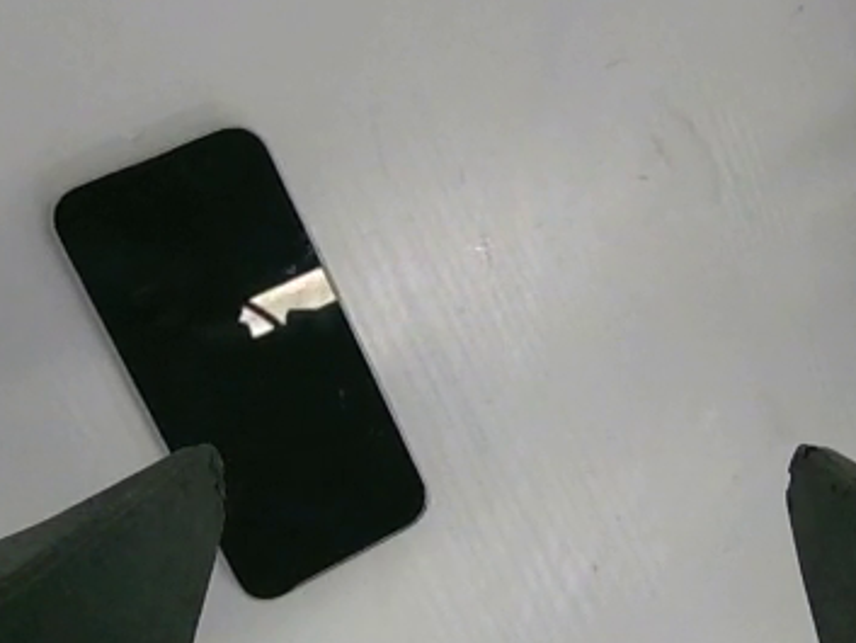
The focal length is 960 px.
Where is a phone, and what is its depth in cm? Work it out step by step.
Location: (209, 287)
Edge pixels: (146, 161), (347, 557)
Apparent size = √((347 − 146)² + (557 − 161)²) = 444 px
Physical size ≈ 14.5 cm
Depth = focal length × physical size / apparent size = 960 × 14.5 / 444 = 31.4 cm
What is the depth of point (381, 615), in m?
0.333
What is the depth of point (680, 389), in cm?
36.7
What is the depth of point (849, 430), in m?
0.394
